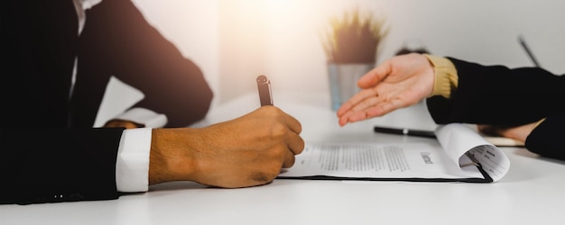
Input: For the white shirt cuff seen at [134, 160] and the black pen seen at [405, 131], whose distance to the camera is larger?
Output: The black pen, I'd say.
Input: Next, the distance between the potted plant seen at [351, 51] and the sheet of white paper seen at [378, 161].
Output: Looks like 1.7 feet.
Input: Would the sheet of white paper seen at [378, 161] be farther from the viewpoint than the potted plant? True or false?
Output: false
Input: How far back from the lens is the point at [554, 154]?
Output: Around 3.6 feet.
Input: Camera-to-point at [187, 54] range?
Output: Close to 5.3 feet.
